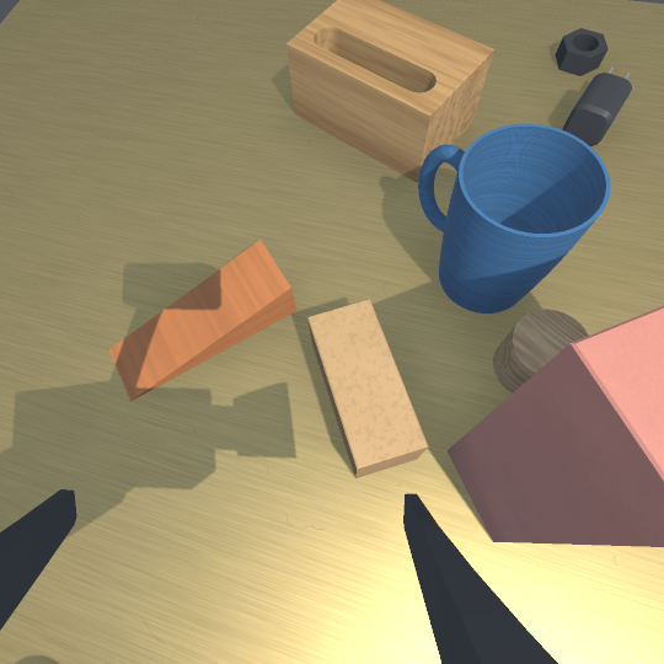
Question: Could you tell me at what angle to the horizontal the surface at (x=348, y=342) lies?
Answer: 0 degrees

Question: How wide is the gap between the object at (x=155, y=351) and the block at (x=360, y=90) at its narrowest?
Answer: 12.7 centimetres

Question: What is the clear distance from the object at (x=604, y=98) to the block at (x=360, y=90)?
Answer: 6.7 centimetres

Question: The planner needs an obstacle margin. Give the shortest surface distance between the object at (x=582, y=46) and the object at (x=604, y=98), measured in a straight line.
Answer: 2.3 centimetres

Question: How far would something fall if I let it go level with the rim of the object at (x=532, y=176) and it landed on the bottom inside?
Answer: 9.0 centimetres

